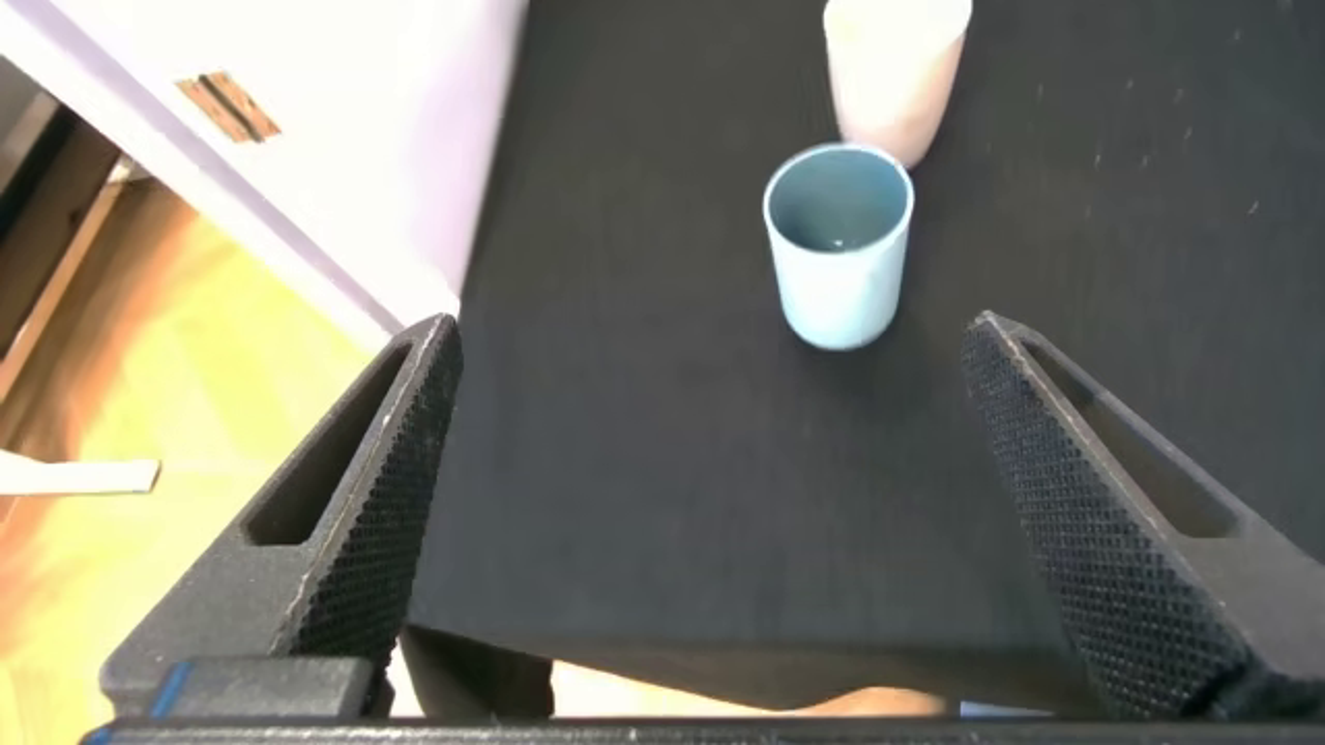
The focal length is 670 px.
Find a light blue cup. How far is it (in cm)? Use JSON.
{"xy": [839, 195], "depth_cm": 36.2}
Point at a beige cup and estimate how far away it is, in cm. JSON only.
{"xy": [895, 38], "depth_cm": 38.2}
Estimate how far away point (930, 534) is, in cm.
33.3
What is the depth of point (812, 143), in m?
0.481
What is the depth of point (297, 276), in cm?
45.8
